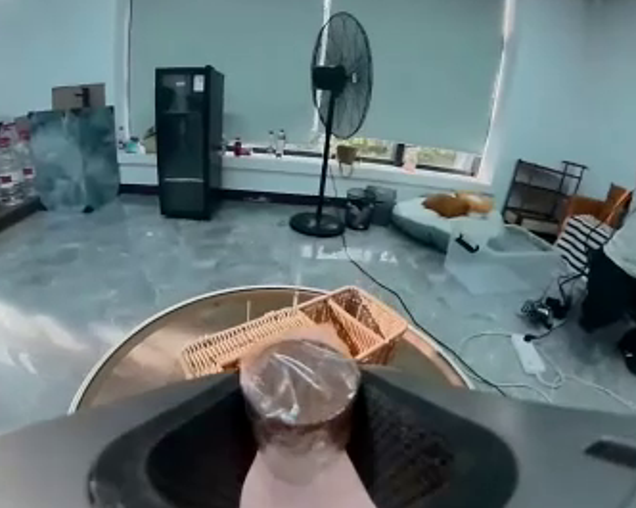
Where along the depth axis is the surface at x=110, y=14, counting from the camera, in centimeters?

About 168.9cm.

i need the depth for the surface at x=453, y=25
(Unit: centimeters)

About 217.4cm.

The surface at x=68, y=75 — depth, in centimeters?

About 186.3cm.

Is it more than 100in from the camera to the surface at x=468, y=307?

No.

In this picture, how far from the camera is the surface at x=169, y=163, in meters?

About 1.860m.

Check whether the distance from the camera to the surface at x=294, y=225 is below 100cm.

No.

